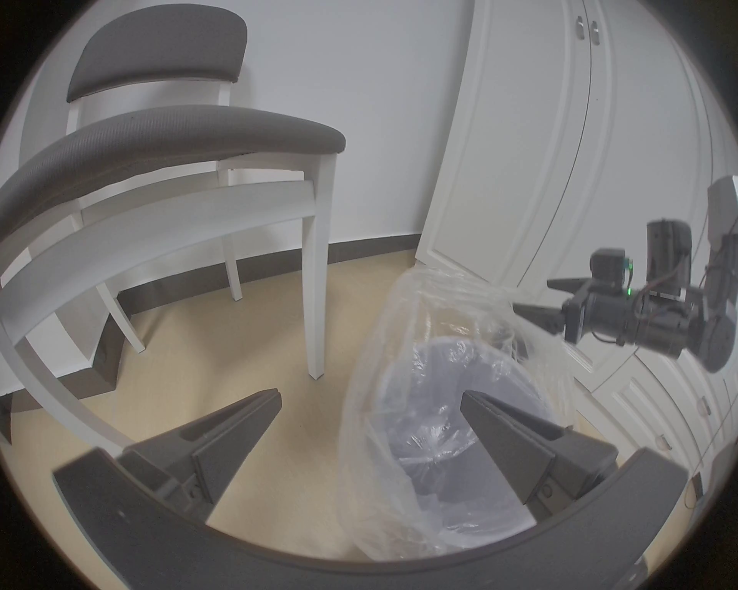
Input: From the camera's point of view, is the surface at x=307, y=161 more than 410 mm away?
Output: no
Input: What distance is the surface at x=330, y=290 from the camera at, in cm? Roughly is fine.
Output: About 69 cm.
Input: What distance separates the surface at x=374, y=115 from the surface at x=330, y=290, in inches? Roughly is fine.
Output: About 25 in apart.
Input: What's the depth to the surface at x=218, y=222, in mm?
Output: It's about 128 mm away.
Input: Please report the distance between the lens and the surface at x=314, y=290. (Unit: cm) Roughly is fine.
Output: It's 27 cm away.
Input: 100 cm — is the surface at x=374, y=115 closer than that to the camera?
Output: yes
